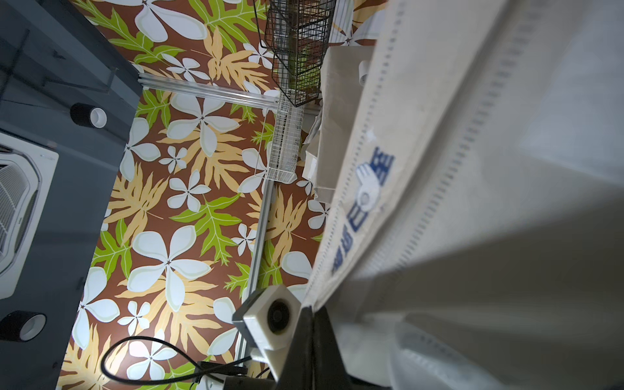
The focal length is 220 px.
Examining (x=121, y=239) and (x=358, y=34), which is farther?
(x=121, y=239)

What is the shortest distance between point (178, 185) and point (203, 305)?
1.303ft

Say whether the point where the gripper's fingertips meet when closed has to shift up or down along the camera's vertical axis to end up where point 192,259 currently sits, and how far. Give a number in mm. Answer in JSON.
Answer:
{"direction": "down", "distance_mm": 157}

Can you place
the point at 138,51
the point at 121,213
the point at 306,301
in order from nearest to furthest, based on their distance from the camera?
the point at 306,301
the point at 138,51
the point at 121,213

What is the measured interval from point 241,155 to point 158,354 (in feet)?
2.177

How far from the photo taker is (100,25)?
0.615m

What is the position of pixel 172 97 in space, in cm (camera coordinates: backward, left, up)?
(-84.0, 53.3, 34.8)

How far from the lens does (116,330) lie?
2.265ft

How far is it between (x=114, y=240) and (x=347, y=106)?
0.885 meters

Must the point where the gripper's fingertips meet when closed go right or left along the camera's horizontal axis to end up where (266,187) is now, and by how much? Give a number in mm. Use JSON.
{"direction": "left", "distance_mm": 164}

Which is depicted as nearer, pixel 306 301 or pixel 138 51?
pixel 306 301

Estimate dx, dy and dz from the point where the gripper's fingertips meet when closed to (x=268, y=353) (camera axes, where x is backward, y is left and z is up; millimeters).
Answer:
(-57, 30, -52)

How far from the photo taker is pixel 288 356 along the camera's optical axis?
0.219ft

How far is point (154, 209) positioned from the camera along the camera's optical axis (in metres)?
0.763

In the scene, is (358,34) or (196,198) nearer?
(358,34)

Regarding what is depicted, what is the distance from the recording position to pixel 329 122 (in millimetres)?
246

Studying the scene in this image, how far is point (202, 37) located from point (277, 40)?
22.9 cm

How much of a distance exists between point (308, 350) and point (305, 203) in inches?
29.81

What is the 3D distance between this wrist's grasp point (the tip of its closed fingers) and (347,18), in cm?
60.7

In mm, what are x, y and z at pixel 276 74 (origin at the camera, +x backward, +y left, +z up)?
(-712, 110, 365)

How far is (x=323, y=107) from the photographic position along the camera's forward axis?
0.841 ft

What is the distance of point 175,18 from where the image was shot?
0.563 metres

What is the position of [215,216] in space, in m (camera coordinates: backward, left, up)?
(-0.781, 0.339, -0.074)

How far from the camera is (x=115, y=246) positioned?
730 mm

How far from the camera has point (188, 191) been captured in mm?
786

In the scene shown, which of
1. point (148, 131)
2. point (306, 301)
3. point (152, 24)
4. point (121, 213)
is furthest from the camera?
point (148, 131)
